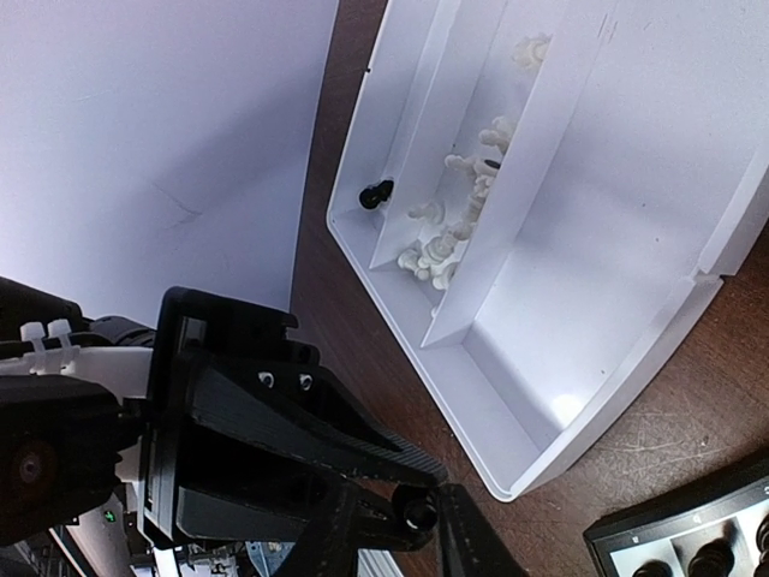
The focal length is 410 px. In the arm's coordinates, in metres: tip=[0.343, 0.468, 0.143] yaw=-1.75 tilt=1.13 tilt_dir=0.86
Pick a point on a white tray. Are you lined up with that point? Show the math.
White tray: pixel (629, 198)
Spot straight below the gripper: (639, 413)
Offset right in the image ≈ 0.000 m
Offset up in the image ≈ 0.094 m
Image right, in the arm's axes = (cos(yaw), sin(yaw)) = (cos(-1.75), sin(-1.75)) = (-0.178, -0.984)
Image up, in the arm's axes = (-sin(yaw), cos(yaw)) = (0.984, -0.178)
Move = offset right · image right + offset up · image up = 0.000 · (-0.178, -0.984) + 0.094 · (0.984, -0.178) = (0.092, -0.017) m
Goal = tip + move = (0.343, 0.468) + (0.092, -0.017) = (0.435, 0.451) m
Length of the move = √(0.092² + (-0.017)²) = 0.094 m
Lined up (within 0.02 m)? 0.094 ≥ 0.02, so no
